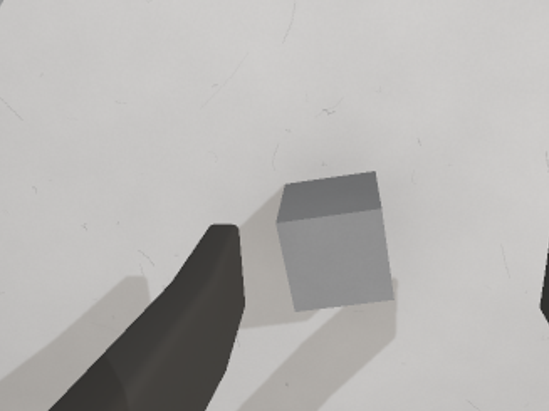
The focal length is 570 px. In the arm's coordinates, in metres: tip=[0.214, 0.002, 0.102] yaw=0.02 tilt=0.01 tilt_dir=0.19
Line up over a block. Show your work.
Block: at (334, 242)
Spot straight below the gripper: (380, 201)
Offset right in the image: about -0.012 m
Offset up in the image: about 0.001 m
Image right, in the arm's axes = (cos(yaw), sin(yaw)) = (cos(0.02), sin(0.02)) = (1.000, 0.020)
Image up, in the arm's axes = (-sin(yaw), cos(yaw)) = (-0.020, 1.000)
Move = offset right * image right + offset up * image up = -0.012 * (1.000, 0.020) + 0.001 * (-0.020, 1.000) = (-0.012, 0.001) m
New position = tip + move = (0.214, 0.002) + (-0.012, 0.001) = (0.202, 0.003) m
Distance to move = sqrt((-0.012)^2 + 0.001^2) = 0.012 m
Lined up already (within 0.02 m)? 0.012 < 0.02, so yes
